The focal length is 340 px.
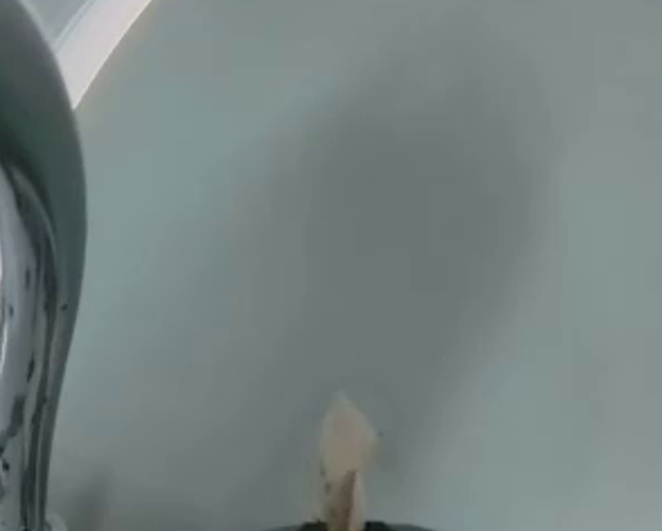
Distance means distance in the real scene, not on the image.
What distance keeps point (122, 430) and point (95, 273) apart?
0.491 ft

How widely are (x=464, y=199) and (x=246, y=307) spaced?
9.29 inches

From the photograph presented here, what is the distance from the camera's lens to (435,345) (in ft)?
1.034

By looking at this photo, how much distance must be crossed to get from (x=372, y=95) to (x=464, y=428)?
0.351m

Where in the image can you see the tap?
[19,309]

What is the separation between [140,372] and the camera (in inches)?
10.86

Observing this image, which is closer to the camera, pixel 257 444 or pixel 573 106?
pixel 257 444

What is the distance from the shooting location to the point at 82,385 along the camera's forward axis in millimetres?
266

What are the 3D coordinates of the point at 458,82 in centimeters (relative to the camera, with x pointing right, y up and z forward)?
(13.2, 20.2, 35.1)

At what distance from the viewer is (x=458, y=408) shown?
0.311m

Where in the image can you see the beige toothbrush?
(343, 448)

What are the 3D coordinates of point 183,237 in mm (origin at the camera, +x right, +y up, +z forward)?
(-130, 29, 297)

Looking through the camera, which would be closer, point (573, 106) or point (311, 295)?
point (311, 295)

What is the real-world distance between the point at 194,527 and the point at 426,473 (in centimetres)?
25.1

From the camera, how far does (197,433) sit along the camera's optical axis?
0.902 ft

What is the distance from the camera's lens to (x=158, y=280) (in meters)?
0.289

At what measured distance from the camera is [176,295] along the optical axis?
0.950ft

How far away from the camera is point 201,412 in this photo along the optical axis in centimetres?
27.8

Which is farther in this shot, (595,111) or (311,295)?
(595,111)
